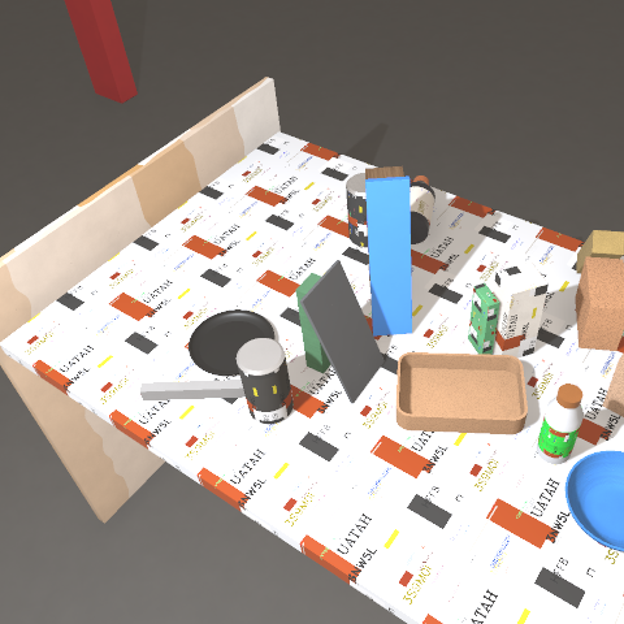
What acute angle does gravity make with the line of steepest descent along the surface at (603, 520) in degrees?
90
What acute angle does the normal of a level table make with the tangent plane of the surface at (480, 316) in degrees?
0
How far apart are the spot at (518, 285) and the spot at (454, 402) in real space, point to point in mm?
194
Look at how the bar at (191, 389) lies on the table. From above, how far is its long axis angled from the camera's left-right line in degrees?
2
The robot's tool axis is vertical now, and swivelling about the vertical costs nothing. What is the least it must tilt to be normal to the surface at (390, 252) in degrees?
75
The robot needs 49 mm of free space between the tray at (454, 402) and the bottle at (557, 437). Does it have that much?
No
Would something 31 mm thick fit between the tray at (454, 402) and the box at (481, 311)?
No
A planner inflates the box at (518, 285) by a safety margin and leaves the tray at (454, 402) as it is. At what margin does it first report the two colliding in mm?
12
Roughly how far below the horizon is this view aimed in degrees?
46
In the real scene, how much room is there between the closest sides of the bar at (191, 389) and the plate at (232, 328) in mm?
17
